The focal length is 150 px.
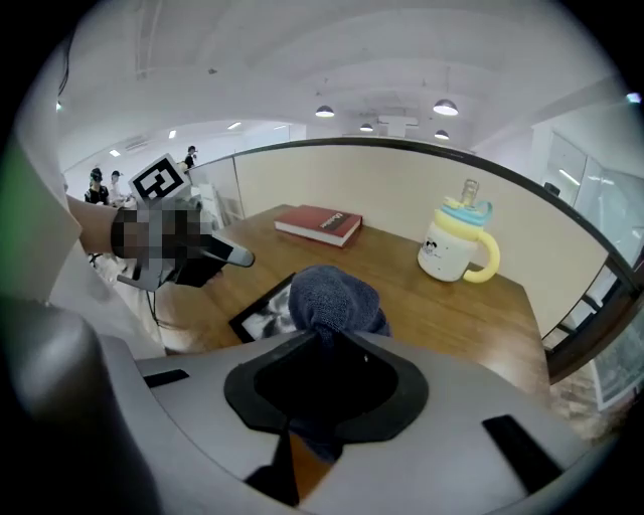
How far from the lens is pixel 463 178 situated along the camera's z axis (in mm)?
288

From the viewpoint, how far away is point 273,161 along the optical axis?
622 mm

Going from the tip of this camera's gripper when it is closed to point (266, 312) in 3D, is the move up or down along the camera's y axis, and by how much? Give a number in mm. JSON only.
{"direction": "down", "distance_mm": 41}

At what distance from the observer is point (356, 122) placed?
411.5 cm

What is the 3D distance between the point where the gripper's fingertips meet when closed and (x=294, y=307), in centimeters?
2.9

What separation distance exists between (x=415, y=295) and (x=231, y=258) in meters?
0.324

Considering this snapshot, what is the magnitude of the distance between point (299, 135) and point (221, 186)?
14.695 feet

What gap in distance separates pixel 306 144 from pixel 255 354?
0.646m

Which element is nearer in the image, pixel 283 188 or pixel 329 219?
pixel 329 219

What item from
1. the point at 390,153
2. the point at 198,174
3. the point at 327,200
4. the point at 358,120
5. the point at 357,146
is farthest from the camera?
the point at 358,120

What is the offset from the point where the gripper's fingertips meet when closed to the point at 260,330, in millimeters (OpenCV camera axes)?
(-99, 61, 97)

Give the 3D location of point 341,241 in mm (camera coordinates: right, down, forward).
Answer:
(30, -36, 397)

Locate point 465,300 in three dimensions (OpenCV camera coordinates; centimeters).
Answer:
(29.3, 9.7, 25.7)

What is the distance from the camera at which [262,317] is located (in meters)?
0.222

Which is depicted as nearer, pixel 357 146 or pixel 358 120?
pixel 357 146

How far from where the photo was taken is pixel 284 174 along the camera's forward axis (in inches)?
24.51

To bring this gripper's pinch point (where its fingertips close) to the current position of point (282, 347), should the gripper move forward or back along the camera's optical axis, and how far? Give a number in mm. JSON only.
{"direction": "back", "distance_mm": 33}

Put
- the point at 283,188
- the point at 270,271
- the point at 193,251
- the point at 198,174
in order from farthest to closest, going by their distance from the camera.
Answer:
1. the point at 198,174
2. the point at 283,188
3. the point at 270,271
4. the point at 193,251

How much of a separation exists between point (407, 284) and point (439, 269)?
0.268 ft

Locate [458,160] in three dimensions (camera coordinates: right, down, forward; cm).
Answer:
(32.4, -24.2, 27.6)

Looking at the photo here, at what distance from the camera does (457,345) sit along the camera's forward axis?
0.603 feet

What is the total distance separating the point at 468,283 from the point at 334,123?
19.134 ft

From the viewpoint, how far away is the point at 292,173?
595mm

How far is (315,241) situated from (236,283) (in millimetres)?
231

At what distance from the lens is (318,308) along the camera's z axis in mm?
106

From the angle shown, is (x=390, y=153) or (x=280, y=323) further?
(x=390, y=153)

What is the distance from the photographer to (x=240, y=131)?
12.126ft
